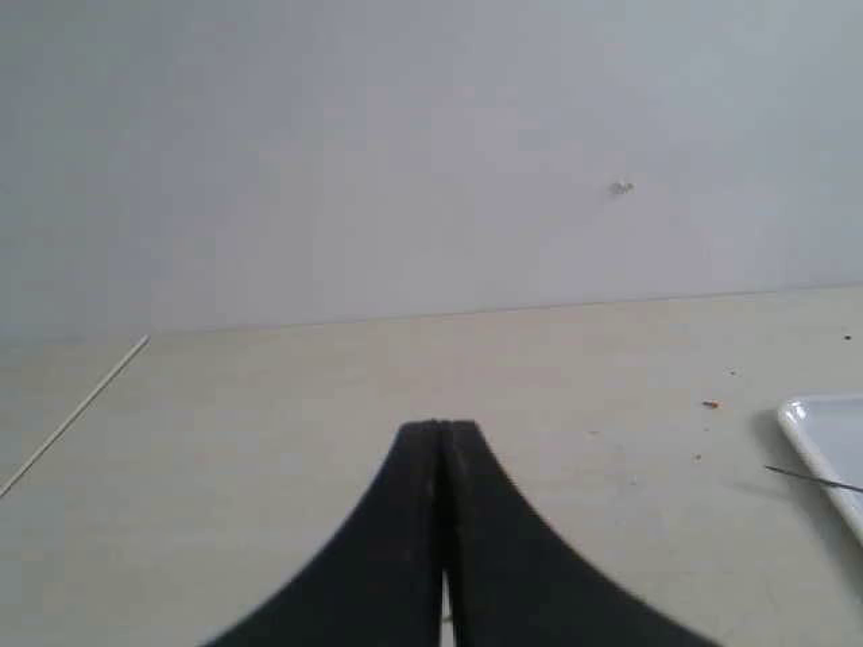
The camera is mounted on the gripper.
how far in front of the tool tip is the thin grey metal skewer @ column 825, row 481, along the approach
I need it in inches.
approximately 9.7 in
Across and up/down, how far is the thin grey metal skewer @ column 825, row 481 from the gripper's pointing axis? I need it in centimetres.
right: 24.3 cm / down: 18.3 cm
